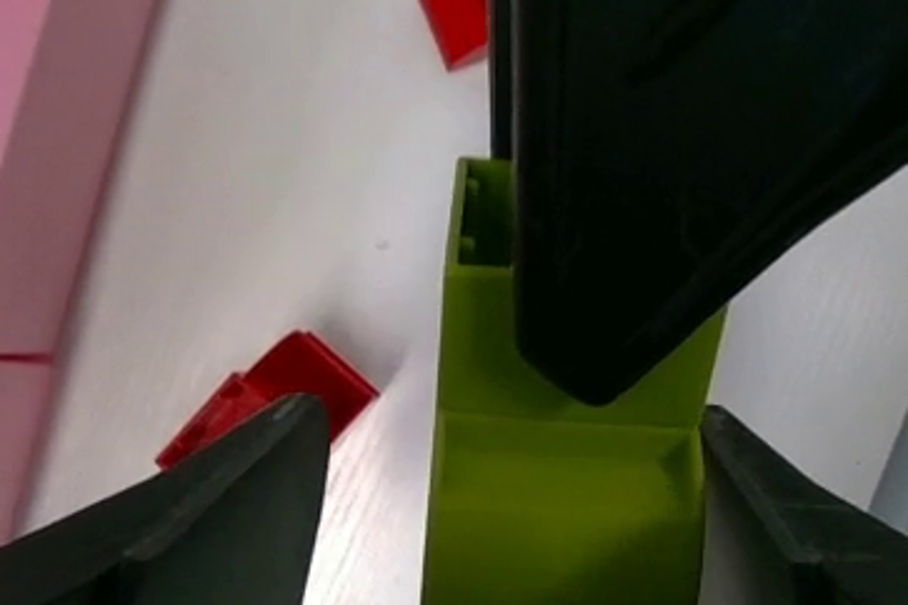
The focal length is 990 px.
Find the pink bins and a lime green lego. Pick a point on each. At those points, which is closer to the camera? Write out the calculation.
Pink bins: at (56, 106), depth ≈ 28.4 cm
Lime green lego: at (569, 518), depth ≈ 11.4 cm
Comparison: 11.4 < 28.4
Closer to the camera: lime green lego
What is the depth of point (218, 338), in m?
0.333
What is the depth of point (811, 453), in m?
0.348
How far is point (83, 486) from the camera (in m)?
0.328
